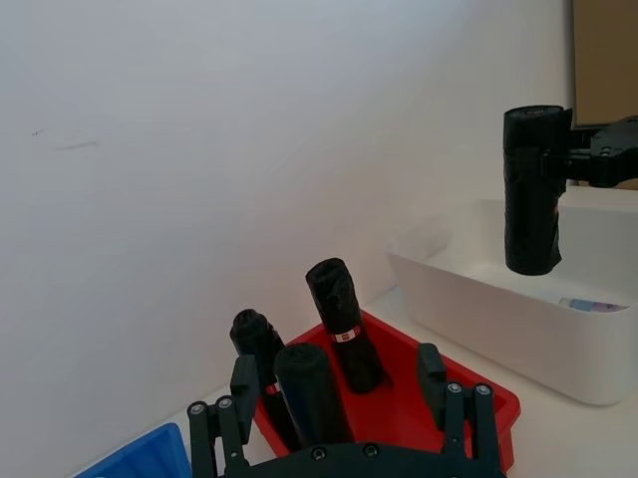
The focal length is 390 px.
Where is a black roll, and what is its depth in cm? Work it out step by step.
Location: (329, 279)
Endpoints: (328, 333), (361, 320)
Span in the image = sqrt((361 - 328)^2 + (333 - 320)^2) = 35 px
Actual span ≈ 3.8 cm
Depth = focal length * actual span / span in the image = 390 * 3.8 / 35 = 42.3 cm
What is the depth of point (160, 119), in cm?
44.4
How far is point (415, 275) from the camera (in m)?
0.49
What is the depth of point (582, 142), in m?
0.34
